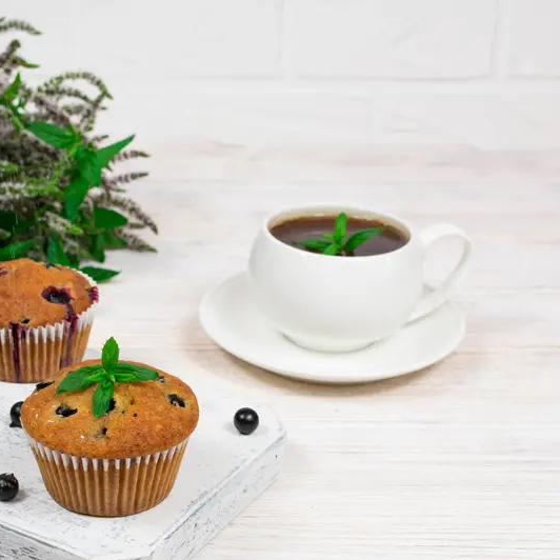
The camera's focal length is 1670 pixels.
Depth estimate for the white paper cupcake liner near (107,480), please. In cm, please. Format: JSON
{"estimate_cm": 74.1}
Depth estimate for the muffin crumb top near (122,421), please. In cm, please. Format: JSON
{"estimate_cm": 74.0}
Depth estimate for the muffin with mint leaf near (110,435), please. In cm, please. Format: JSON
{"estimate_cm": 73.7}
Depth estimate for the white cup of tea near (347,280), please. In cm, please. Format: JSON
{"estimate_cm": 88.3}
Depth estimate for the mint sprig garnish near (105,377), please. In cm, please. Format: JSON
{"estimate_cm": 75.2}
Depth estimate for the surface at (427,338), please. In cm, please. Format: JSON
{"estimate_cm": 93.9}
